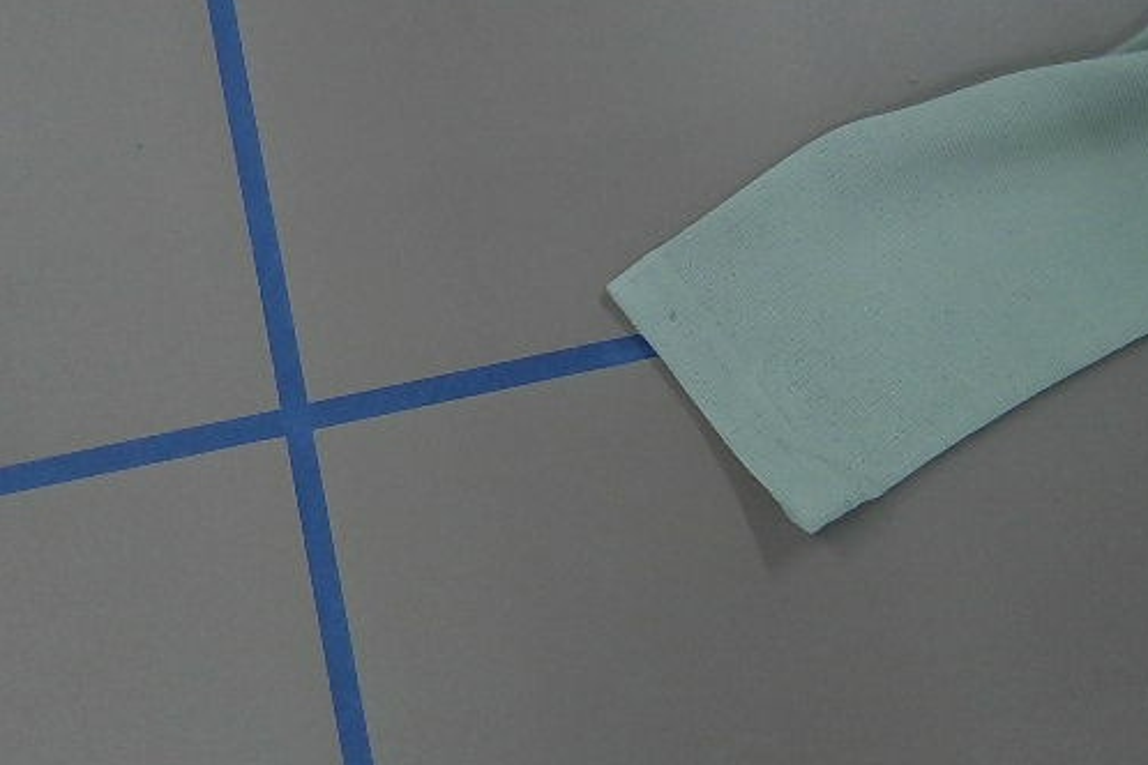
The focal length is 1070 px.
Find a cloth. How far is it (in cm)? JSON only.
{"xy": [957, 247], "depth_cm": 41.1}
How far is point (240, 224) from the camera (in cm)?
40.4
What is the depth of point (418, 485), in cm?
39.2
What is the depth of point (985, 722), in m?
0.388
